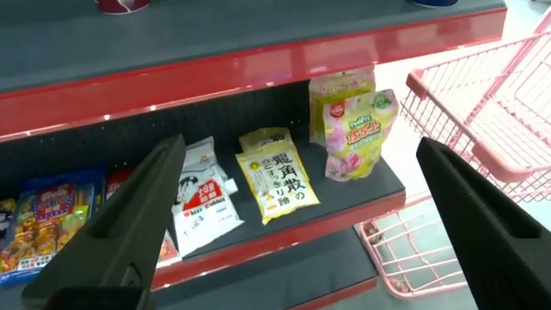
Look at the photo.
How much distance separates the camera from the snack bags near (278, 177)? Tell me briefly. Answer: About 676 millimetres.
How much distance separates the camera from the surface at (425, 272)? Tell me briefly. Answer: About 1047 millimetres.
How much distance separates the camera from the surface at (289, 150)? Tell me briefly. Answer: About 732 millimetres.
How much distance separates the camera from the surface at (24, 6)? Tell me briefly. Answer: About 406 millimetres.
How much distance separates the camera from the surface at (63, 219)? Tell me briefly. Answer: About 607 millimetres.
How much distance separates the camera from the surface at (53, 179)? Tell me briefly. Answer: About 671 millimetres.
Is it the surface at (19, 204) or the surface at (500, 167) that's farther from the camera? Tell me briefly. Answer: The more distant is the surface at (19, 204).
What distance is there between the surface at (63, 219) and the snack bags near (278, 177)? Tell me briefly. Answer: Straight line: 441 millimetres.
